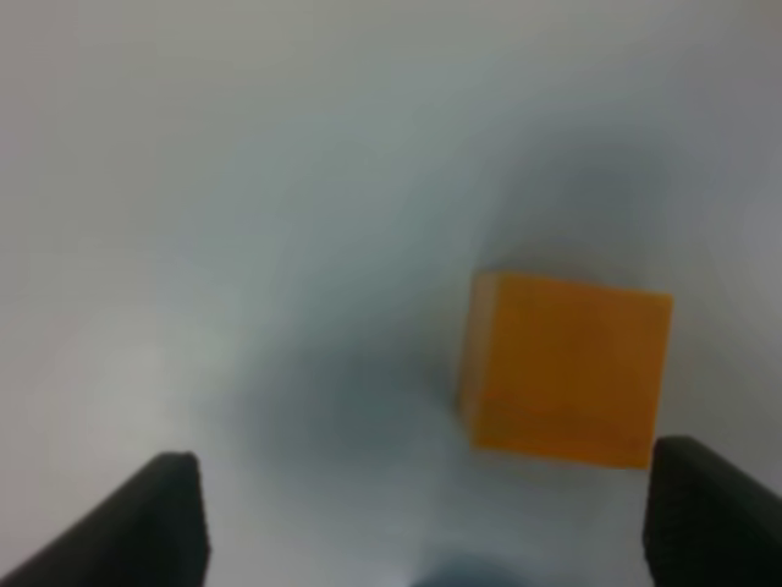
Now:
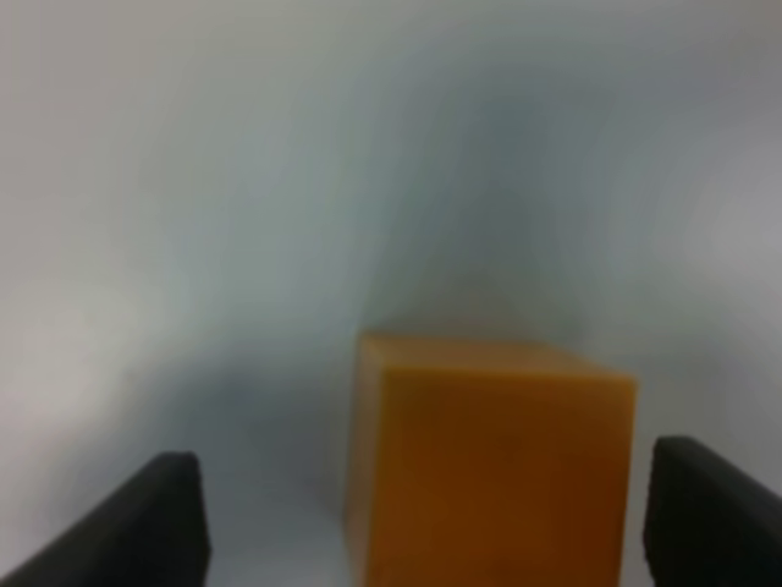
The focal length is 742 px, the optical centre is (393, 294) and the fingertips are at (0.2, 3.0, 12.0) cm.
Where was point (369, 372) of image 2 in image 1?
[485, 288]
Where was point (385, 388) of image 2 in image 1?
[500, 287]
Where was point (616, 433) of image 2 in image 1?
[656, 332]
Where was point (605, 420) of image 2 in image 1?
[649, 322]
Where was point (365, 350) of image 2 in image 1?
[478, 280]
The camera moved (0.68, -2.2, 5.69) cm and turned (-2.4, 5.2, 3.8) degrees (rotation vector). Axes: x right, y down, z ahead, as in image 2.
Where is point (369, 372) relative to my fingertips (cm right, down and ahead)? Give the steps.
In image 1: (485, 288)
Lens distortion: small
Without the rotation = (485, 288) rotated by (2.4, -5.2, -3.8) degrees = (416, 253)
Shift in y = 253 - 372 = -119 px
Pixels from centre = 253 - 294 = -41 px
Depth = (focal length · move down - pixels from centre · move ahead) / shift = (742 · (-2.2) - (-41) · 5.69) / (-119) = (-1632.4 - (-233.29)) / (-119) = -1399.11 / (-119) = 11.8 cm
Right of the camera = (x - centre x) · depth / focal length = (369 - 393) · 11.8 / 742 = -0.4 cm
Down from the camera = (y - centre y) · depth / focal length = (372 - 294) · 11.8 / 742 = 1.2 cm
From the fingertips = (right, down, depth) - fingertips = (-0.4, 1.2, 11.8) - (0.2, 3.0, 12.0) = (-0.6, -1.8, -0.2) cm
Would closing now pinch that exact spot? maybe
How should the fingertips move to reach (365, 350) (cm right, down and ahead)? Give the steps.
In image 1: (478, 280)
Lens distortion: small
Without the rotation = (478, 280) rotated by (2.4, -5.2, -3.8) degrees = (408, 246)
Shift in y = 246 - 350 = -104 px
Pixels from centre = 246 - 294 = -48 px
Depth = (focal length · move down - pixels from centre · move ahead) / shift = (742 · (-2.2) - (-48) · 5.69) / (-104) = (-1632.4 - (-273.12)) / (-104) = -1359.28 / (-104) = 13.1 cm
Right of the camera = (x - centre x) · depth / focal length = (365 - 393) · 13.1 / 742 = -0.5 cm
Down from the camera = (y - centre y) · depth / focal length = (350 - 294) · 13.1 / 742 = 1.0 cm
From the fingertips = (right, down, depth) - fingertips = (-0.5, 1.0, 13.1) - (0.2, 3.0, 12.0) = (-0.7, -2.0, 1.1) cm
Would closing now pinch that exact spot? no
